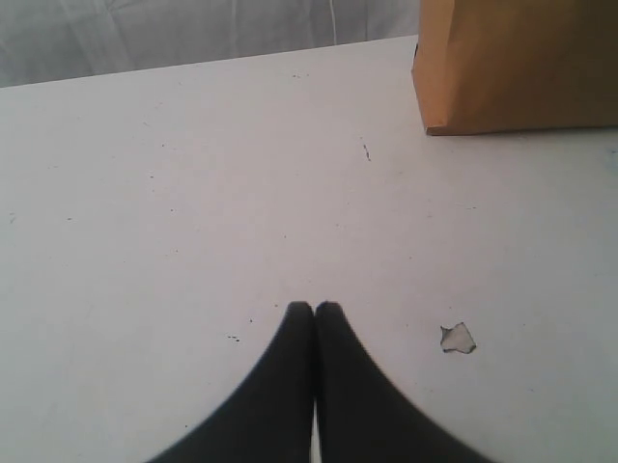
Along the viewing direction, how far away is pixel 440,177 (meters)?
0.418 meters.
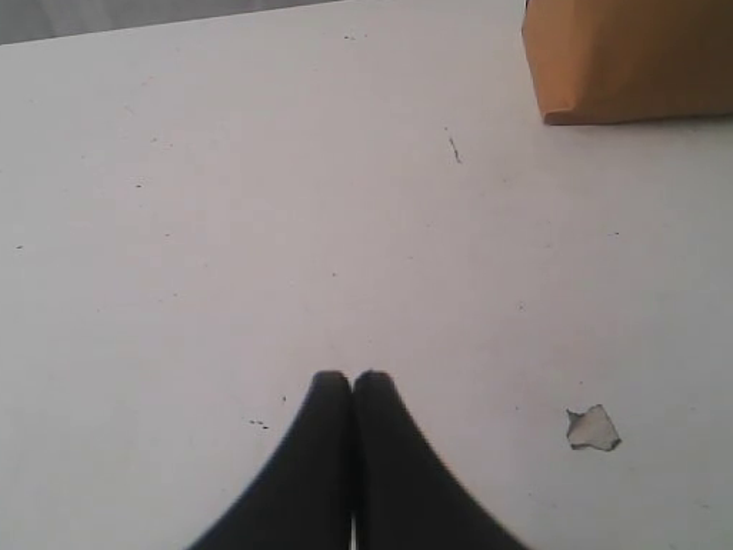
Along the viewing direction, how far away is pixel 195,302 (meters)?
0.374 meters.
